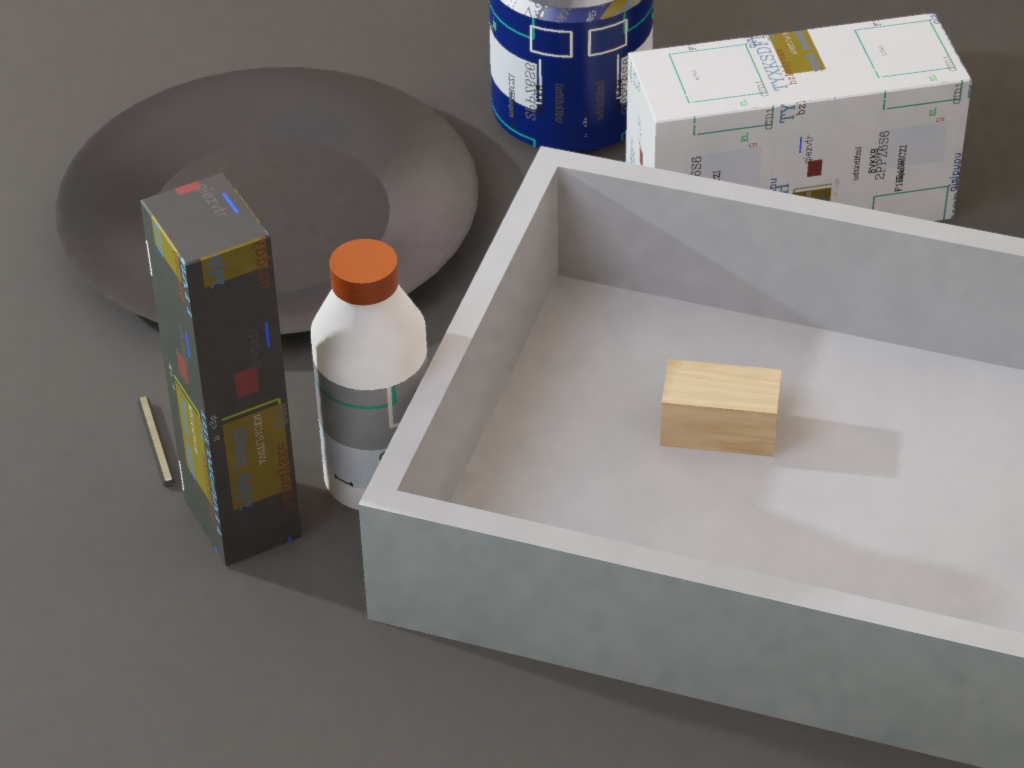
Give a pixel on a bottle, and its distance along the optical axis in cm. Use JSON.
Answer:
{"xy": [364, 364], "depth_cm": 113.6}

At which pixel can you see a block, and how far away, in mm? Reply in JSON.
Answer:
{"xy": [720, 407], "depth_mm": 1203}

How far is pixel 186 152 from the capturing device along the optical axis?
1390mm

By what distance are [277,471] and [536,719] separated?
16.4 centimetres

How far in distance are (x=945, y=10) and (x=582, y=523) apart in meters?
0.465

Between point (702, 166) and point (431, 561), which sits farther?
point (702, 166)

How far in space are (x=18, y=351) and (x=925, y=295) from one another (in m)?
0.454

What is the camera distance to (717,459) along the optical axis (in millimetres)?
1219

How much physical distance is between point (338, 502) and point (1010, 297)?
339 mm

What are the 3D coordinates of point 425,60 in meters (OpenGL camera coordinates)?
(-0.049, 0.185, -1.458)

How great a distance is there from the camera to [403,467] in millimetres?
1117

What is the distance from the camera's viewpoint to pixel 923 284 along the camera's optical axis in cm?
124.4

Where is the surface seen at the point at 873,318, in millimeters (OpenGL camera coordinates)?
(180, 33, -1269)

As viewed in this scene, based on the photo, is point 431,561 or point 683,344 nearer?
point 431,561

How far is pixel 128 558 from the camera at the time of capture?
3.878 feet

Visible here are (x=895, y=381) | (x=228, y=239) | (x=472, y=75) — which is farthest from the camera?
(x=472, y=75)

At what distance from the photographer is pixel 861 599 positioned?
1.058 meters

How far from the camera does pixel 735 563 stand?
117.0 cm

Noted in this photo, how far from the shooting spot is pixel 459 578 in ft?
3.652
